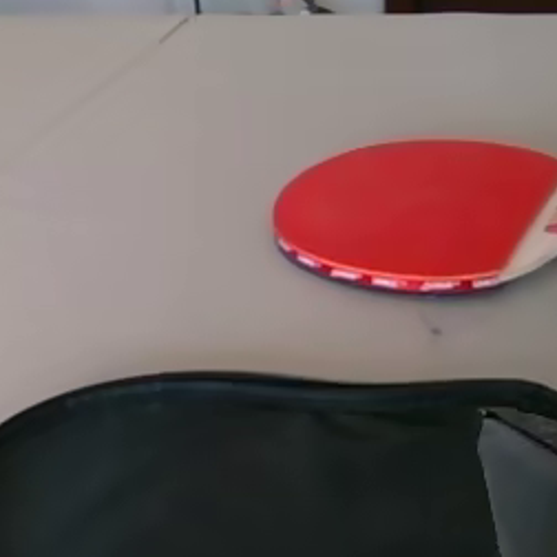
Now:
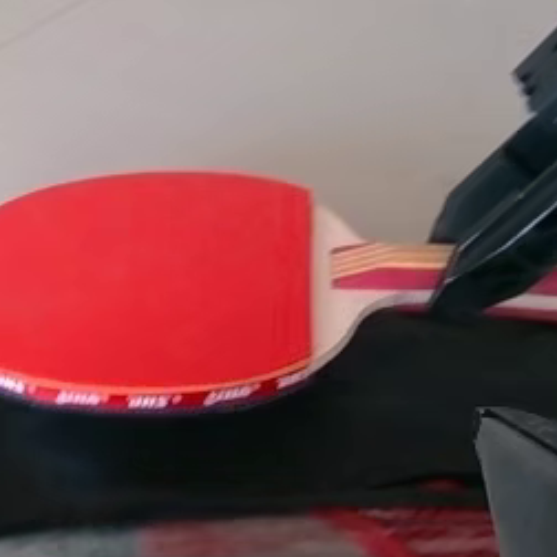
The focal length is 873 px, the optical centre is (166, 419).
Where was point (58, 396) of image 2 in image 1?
moved
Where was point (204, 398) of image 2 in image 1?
moved
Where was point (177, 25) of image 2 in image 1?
[136, 138]
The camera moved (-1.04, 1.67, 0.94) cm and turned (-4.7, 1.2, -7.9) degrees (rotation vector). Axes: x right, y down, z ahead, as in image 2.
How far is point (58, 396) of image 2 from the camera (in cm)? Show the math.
Match in image 1: it moved, so can't triangulate
Estimated depth ≈ 28.1 cm
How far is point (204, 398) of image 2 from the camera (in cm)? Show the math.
Match in image 1: it moved, so can't triangulate
Estimated depth ≈ 27.8 cm
